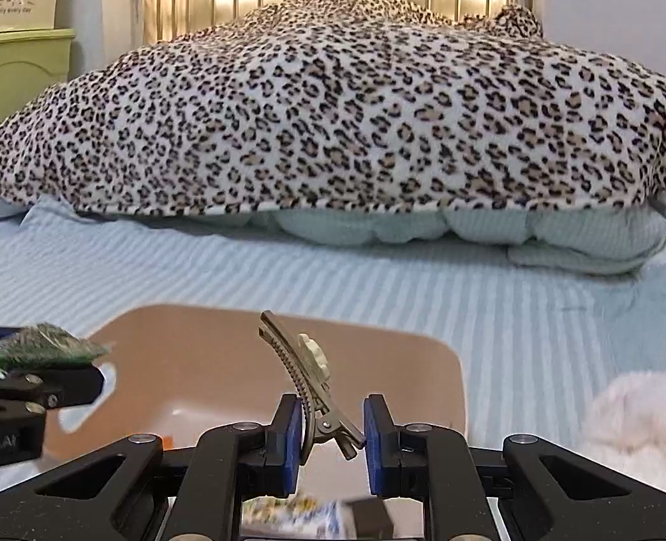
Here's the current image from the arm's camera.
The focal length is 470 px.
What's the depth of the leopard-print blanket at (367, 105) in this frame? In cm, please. 68cm.
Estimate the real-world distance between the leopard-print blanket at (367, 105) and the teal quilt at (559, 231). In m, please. Approximately 0.35m.
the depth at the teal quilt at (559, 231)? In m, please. The camera is 0.69m from the teal quilt at (559, 231).
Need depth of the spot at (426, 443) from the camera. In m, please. Looks like 0.09m.
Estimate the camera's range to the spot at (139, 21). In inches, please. Roughly 61in.
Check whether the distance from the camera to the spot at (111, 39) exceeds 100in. nope
